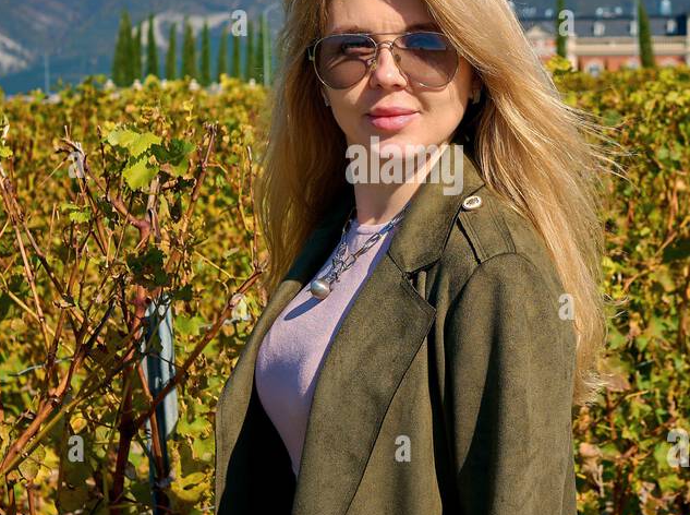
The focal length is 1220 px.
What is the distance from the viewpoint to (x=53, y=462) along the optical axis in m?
2.93

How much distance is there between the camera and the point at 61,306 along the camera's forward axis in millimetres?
2528

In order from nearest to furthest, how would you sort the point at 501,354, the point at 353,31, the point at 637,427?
the point at 501,354 < the point at 353,31 < the point at 637,427

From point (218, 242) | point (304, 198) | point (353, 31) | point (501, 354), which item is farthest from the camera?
point (218, 242)

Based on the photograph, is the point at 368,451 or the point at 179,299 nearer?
the point at 368,451

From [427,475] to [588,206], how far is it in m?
0.56

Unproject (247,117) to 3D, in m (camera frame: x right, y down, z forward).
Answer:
(-0.62, -0.90, 7.82)

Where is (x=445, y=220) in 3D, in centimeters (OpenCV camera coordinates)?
(16, -6, 192)

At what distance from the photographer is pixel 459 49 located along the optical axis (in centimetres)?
201

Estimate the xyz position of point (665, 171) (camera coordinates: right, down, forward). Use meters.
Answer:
(1.29, -0.34, 4.85)

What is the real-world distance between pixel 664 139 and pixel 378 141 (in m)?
3.17

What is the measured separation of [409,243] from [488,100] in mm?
348

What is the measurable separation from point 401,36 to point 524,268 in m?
0.48

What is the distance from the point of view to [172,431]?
2.91m

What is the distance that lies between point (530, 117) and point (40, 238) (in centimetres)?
240

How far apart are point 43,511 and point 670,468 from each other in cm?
272

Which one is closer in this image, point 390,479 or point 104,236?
point 390,479

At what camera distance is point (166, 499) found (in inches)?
112

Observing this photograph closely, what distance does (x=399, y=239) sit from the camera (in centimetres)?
194

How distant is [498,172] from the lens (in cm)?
205

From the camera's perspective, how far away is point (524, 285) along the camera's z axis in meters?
1.79

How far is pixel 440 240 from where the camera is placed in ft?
6.19

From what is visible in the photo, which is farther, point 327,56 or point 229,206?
point 229,206
